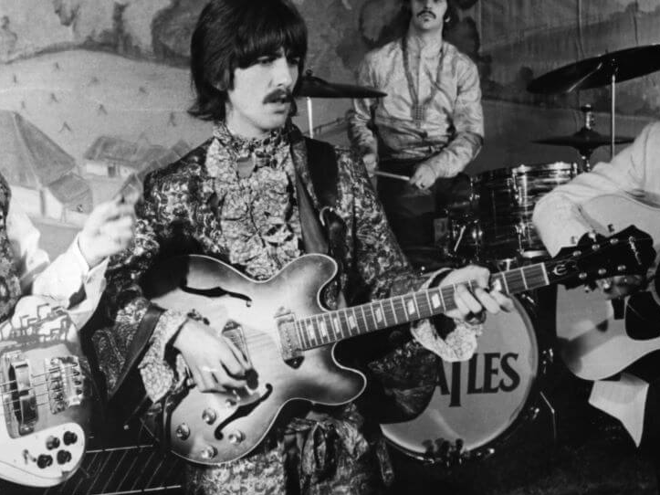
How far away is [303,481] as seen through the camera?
2.56 m

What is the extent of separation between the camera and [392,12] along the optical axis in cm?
301

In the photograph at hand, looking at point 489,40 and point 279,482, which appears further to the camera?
point 489,40

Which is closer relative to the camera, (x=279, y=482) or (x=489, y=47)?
(x=279, y=482)

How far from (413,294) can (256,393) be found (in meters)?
0.56

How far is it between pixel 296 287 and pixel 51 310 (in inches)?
32.2

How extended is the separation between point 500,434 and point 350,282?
74cm

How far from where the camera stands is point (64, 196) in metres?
2.88

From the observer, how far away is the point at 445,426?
113 inches

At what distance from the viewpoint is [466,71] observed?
3.04 m

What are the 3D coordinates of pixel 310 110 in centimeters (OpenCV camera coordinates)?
(-6, -46, 293)

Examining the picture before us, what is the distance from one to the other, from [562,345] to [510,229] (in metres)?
0.43

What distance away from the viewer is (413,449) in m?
2.88

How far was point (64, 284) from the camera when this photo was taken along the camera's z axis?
2816 mm

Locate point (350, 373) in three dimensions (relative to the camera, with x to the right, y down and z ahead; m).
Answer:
(0.06, 0.38, 2.61)

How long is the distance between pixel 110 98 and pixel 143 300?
2.37ft

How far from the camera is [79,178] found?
288 cm

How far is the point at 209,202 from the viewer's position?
270 centimetres

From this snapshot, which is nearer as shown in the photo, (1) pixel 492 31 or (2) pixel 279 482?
(2) pixel 279 482

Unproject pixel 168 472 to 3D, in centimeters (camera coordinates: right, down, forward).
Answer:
(-52, 72, 281)

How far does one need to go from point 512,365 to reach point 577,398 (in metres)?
0.25
